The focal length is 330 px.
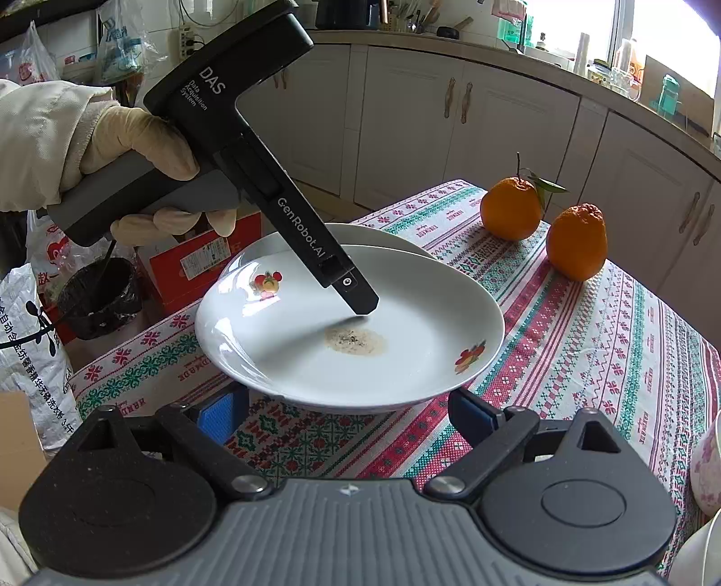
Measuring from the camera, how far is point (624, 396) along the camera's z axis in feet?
0.74

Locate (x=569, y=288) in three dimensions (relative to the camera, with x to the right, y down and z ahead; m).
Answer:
(0.259, -0.024, 0.333)

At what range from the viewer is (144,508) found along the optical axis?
43 mm

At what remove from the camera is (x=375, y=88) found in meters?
1.03

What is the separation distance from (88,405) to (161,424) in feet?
0.58

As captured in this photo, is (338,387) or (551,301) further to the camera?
(551,301)

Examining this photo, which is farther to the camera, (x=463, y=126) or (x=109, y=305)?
(x=463, y=126)

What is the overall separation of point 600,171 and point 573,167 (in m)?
0.09

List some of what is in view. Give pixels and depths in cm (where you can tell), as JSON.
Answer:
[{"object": "small black pail", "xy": [99, 297], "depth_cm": 77.9}, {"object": "brownish stain", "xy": [355, 341], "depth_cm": 17.3}, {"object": "red carton", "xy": [198, 261], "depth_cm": 74.2}, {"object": "bright window", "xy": [666, 32]}, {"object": "printed sack", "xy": [32, 352]}]

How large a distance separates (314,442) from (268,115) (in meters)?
1.66

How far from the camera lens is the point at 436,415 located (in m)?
0.21

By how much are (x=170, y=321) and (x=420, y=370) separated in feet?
0.67

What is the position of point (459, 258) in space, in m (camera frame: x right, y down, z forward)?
(0.119, -0.054, 0.346)

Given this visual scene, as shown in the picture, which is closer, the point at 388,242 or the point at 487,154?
the point at 388,242

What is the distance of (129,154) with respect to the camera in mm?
145

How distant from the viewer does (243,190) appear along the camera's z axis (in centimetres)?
14.7

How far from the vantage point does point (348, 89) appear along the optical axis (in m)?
1.10

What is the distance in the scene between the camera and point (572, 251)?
31.7cm
